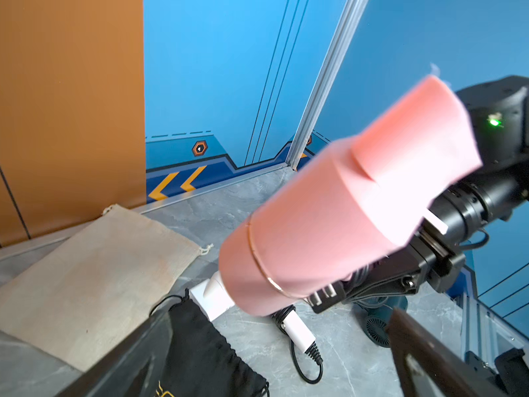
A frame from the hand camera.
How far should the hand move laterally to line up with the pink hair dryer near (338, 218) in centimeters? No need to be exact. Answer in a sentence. Lining my fingers up with the pink hair dryer takes a sideways move of 3 cm to the right.
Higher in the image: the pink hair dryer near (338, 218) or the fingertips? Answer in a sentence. The pink hair dryer near (338, 218) is higher in the image.
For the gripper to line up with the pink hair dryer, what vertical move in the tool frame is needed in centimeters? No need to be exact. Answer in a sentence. The up/down offset of the pink hair dryer from the tool axis, in the gripper's own frame, is 3 cm up.
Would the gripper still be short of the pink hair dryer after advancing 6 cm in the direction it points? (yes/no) No
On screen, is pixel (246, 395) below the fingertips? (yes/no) Yes.
